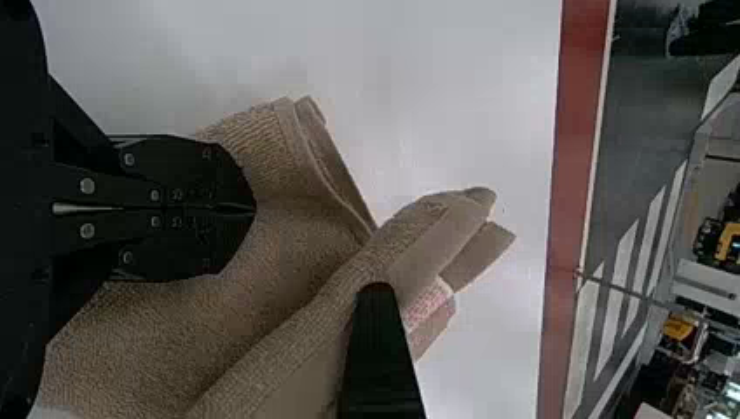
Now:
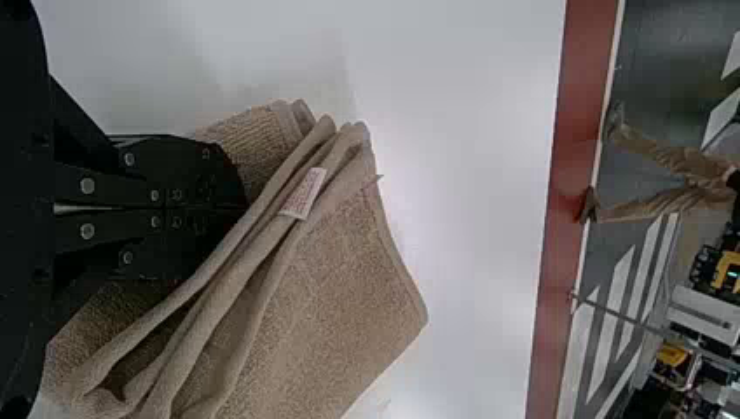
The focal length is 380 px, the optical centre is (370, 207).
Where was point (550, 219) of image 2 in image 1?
[555, 199]
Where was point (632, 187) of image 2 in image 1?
[634, 162]
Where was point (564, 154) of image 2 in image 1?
[565, 130]
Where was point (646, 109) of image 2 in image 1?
[646, 80]
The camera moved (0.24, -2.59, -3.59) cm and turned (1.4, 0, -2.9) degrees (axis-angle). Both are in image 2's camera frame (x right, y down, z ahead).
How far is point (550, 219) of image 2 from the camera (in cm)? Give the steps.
Same point in image 1: (555, 199)
Lens distortion: small
With the camera's turn undone = (555, 199) rotated by (-1.4, 0, 2.9) degrees = (555, 218)
Disparity in x = 555 - 550 = 5 px, too small to triangulate
Estimated depth ≈ 252.7 cm
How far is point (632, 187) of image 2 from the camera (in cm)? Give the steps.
Same point in image 1: (634, 162)
Lens distortion: small
With the camera's turn undone = (634, 162) rotated by (-1.4, 0, 2.9) degrees = (635, 185)
Disparity in x = 635 - 632 = 3 px, too small to triangulate
Estimated depth ≈ 361.2 cm
